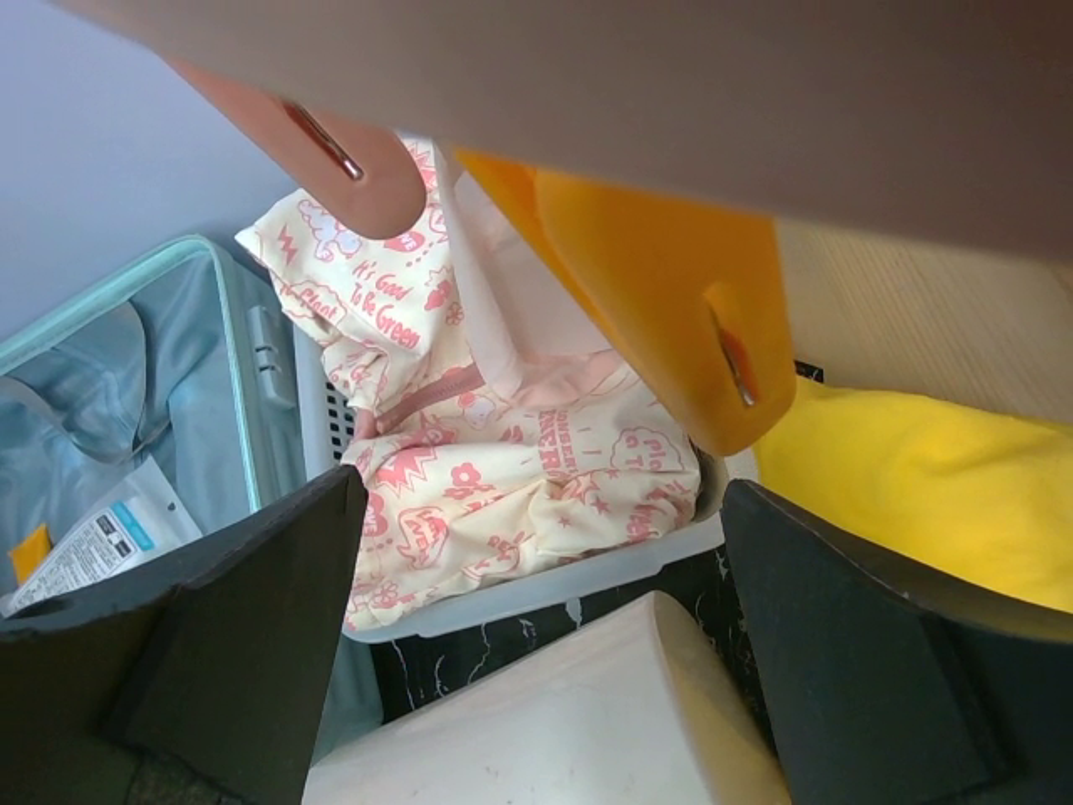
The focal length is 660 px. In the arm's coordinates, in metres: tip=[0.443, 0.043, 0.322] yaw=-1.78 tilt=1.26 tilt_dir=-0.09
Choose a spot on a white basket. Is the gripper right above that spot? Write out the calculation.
White basket: at (554, 562)
Going straight down, the gripper lands at: (714, 601)
Error right in the image ~ -0.073 m
Error up in the image ~ 0.016 m
Image right, in the arm's axes = (cos(yaw), sin(yaw)) = (cos(-1.78), sin(-1.78)) = (-0.208, -0.978)
Image up, in the arm's axes = (-sin(yaw), cos(yaw)) = (0.978, -0.208)
Move = error right * image right + error up * image up = -0.073 * (-0.208, -0.978) + 0.016 * (0.978, -0.208) = (0.031, 0.068) m
New position = tip + move = (0.443, 0.043) + (0.031, 0.068) = (0.474, 0.111) m
Distance to move = sqrt(0.031**2 + 0.068**2) = 0.075 m
Lined up (within 0.02 m)? 0.075 >= 0.02, so no
